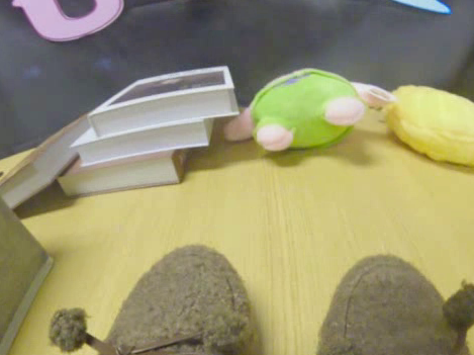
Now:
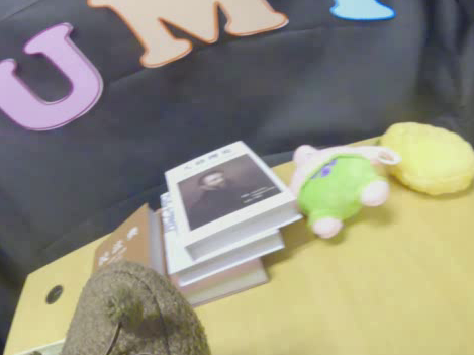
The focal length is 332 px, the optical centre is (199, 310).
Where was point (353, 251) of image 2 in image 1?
[304, 179]
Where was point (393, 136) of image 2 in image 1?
[402, 90]
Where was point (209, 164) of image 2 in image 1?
[180, 75]
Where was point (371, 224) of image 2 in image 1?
[341, 160]
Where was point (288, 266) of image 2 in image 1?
[212, 174]
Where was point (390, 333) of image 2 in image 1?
[299, 269]
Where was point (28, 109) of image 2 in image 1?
[51, 22]
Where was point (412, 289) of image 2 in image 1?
[361, 228]
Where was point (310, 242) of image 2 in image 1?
[254, 158]
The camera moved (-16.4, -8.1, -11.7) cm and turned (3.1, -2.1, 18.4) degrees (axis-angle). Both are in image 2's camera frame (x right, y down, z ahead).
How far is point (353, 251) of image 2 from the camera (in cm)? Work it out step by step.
Same point in image 1: (304, 179)
Lens distortion: too large to triangulate
Depth by eye ~ 45.3 cm
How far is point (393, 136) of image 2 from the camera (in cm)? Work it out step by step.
Same point in image 1: (402, 90)
Lens distortion: too large to triangulate
Depth by eye ~ 44.6 cm
